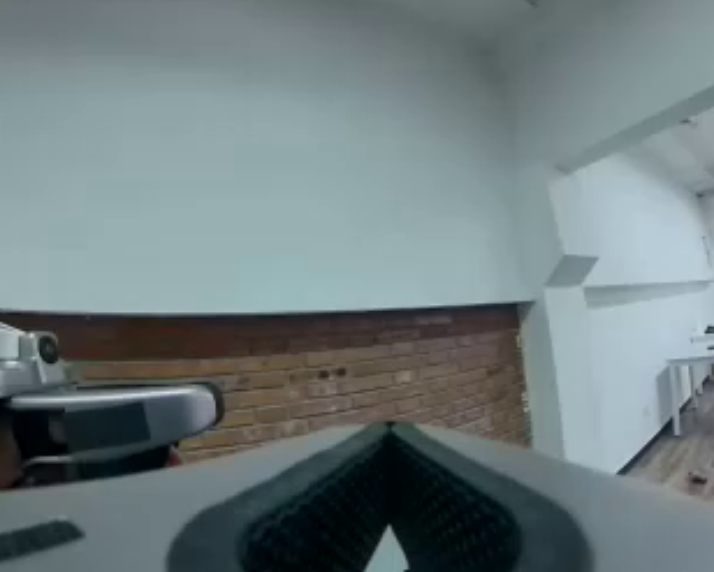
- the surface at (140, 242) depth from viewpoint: 99.3 centimetres.
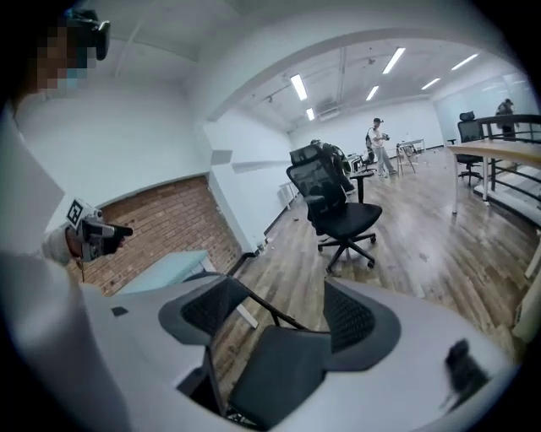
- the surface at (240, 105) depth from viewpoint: 261.7 centimetres.
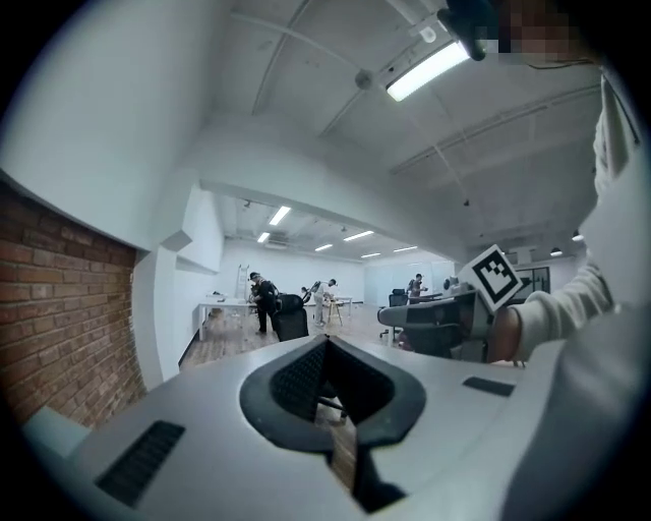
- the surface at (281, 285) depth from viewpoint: 647.4 centimetres.
